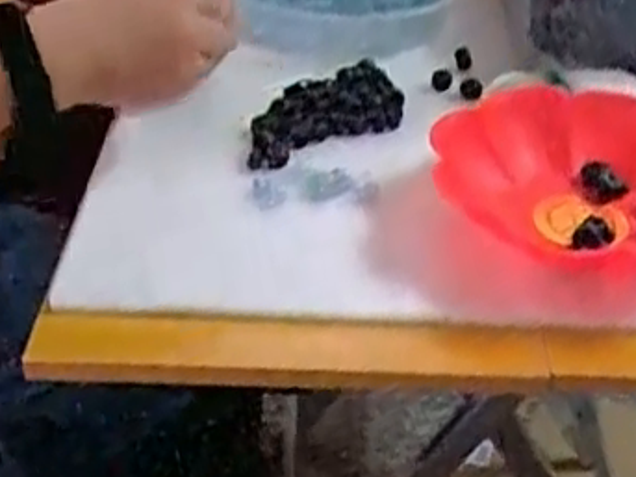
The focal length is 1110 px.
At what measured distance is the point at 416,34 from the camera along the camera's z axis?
0.980 m

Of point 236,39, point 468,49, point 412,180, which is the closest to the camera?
point 412,180

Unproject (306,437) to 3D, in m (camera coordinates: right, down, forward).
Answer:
(-0.010, 0.187, 1.041)

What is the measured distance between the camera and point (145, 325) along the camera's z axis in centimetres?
66.1

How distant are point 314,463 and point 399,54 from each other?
391 mm

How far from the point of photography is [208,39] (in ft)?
2.750

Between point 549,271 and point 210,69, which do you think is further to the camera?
point 210,69

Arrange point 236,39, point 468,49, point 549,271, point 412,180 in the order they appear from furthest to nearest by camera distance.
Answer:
point 468,49, point 236,39, point 412,180, point 549,271

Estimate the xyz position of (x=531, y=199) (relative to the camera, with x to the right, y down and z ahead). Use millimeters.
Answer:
(145, -26, 748)

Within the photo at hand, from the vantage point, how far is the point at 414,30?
98.1cm

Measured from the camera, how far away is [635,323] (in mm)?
662

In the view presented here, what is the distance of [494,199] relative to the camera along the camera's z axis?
0.738 meters

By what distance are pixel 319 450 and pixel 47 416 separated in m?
0.258

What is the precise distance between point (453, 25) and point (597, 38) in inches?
4.96

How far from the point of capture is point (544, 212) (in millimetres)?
745

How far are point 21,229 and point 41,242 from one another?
0.079ft

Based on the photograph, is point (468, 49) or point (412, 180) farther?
point (468, 49)

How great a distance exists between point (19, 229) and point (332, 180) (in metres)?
0.243

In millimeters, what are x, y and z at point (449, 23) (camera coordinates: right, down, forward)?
(117, -191, 979)

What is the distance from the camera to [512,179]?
74.7 centimetres

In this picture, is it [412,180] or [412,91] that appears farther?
[412,91]

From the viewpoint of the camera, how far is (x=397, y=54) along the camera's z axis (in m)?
0.955

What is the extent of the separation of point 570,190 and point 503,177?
0.158ft
